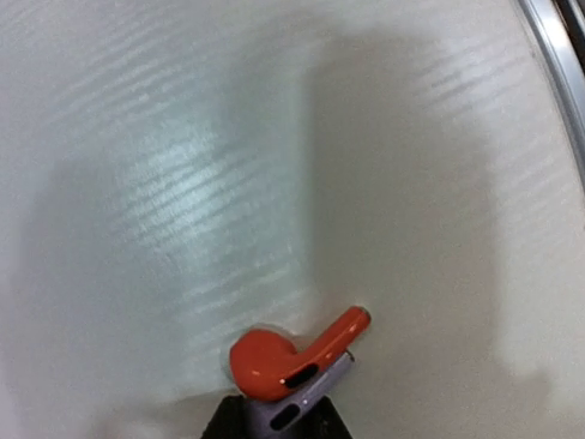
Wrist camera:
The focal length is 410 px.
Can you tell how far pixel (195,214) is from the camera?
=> 90 mm
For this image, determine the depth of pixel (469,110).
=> 87 mm
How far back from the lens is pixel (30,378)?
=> 96 mm
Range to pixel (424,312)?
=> 94 mm
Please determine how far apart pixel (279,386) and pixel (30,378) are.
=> 73 mm
